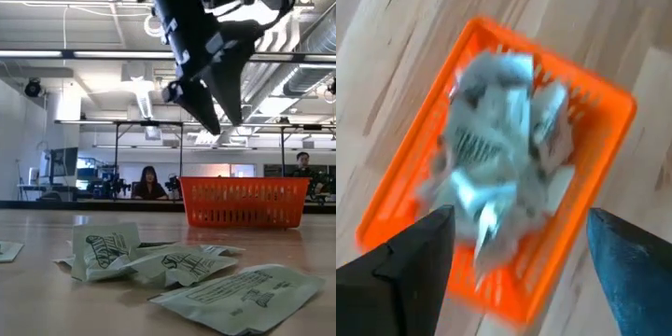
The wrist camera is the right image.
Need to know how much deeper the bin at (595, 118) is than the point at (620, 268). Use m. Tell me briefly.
0.13 m.

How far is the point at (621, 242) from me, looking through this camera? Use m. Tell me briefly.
I'd estimate 0.08 m.

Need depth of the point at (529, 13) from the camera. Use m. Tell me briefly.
0.24 m or so.

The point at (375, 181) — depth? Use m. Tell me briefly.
Maybe 0.22 m.

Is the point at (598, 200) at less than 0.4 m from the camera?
yep

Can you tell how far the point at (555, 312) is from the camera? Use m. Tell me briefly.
The camera is 0.23 m from the point at (555, 312).

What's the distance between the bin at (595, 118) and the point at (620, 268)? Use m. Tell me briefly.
roughly 0.15 m

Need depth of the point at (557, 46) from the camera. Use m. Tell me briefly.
It's roughly 0.24 m from the lens.

